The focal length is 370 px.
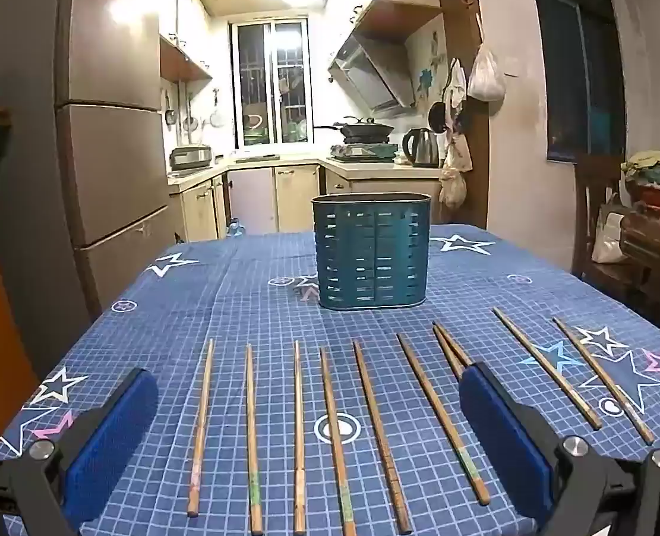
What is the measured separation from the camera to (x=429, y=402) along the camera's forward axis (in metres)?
0.293

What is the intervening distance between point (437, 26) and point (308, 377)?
196.7 centimetres

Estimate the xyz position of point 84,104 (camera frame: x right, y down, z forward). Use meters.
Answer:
(-0.579, -0.395, 0.663)

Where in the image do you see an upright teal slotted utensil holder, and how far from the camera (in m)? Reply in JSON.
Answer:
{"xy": [371, 251], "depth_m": 0.449}

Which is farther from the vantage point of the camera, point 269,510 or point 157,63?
point 157,63

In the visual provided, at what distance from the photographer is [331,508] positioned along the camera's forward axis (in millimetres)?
196

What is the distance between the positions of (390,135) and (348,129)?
393 millimetres

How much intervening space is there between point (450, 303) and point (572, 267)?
1.664 meters

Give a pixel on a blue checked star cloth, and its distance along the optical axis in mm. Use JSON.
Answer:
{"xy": [248, 306], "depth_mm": 495}

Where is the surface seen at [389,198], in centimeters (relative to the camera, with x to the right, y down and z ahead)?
(8.5, -9.9, 50.8)

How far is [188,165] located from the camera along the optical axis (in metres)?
2.912

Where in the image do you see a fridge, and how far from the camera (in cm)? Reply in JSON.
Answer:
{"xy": [100, 116], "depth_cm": 73.2}

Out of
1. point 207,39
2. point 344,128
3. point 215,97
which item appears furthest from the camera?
point 215,97

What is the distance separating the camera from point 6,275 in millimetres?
713

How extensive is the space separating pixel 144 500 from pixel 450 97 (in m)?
1.693

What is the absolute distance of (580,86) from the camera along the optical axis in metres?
1.449

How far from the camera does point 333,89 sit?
10.652 ft

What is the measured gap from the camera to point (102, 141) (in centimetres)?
76.0

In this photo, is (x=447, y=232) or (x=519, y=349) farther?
(x=447, y=232)

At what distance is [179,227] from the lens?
165.6 cm
